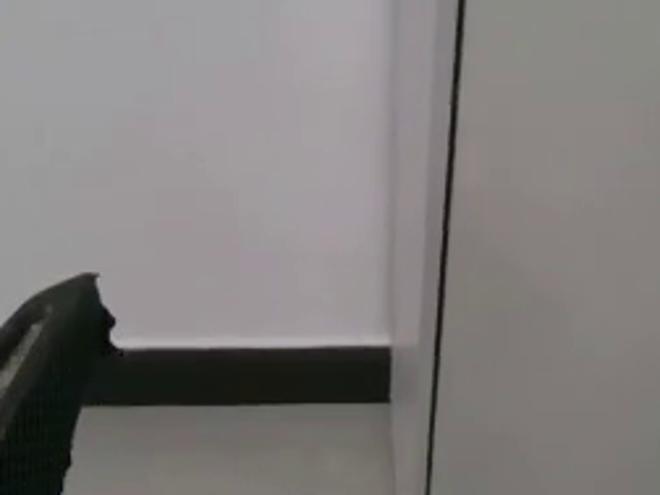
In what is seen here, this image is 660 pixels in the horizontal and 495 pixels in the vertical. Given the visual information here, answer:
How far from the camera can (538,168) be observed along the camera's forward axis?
14.31 inches

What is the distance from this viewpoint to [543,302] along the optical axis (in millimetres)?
404

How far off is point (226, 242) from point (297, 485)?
20.2 cm

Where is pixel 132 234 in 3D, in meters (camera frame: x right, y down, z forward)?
(-0.149, -0.009, 0.652)

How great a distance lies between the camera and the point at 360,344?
2.318 feet

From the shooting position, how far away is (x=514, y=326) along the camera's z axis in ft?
1.351

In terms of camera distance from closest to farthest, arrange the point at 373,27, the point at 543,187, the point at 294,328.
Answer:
the point at 543,187
the point at 373,27
the point at 294,328

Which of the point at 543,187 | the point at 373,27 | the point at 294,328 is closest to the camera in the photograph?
the point at 543,187

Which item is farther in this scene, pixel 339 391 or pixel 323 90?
pixel 339 391

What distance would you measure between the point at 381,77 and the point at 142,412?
1.164 feet

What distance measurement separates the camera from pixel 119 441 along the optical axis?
2.326 feet

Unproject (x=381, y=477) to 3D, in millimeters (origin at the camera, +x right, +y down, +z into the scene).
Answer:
(41, 187, 677)

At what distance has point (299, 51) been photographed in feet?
1.898

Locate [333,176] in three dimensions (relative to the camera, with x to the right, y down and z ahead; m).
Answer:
(0.003, -0.050, 0.626)

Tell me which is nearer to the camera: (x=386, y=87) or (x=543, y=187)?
(x=543, y=187)

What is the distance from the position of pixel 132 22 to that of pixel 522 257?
0.319 metres

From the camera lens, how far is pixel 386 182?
0.627 meters

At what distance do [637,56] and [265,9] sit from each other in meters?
0.290

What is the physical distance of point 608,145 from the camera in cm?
35.8

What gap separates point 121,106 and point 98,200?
0.077m

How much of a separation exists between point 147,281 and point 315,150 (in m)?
0.173

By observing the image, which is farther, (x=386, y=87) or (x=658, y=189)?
(x=386, y=87)

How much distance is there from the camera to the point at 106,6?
56.7 centimetres
